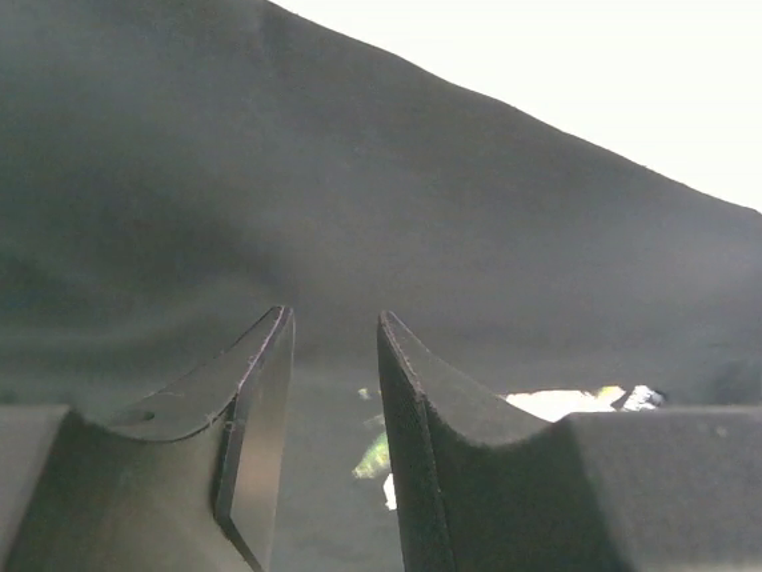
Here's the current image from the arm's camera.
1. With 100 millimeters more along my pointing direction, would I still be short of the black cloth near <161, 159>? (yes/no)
no
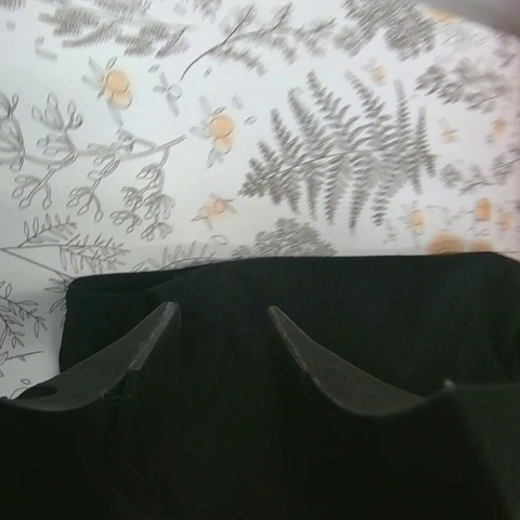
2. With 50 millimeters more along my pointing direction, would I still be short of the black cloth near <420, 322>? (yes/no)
yes
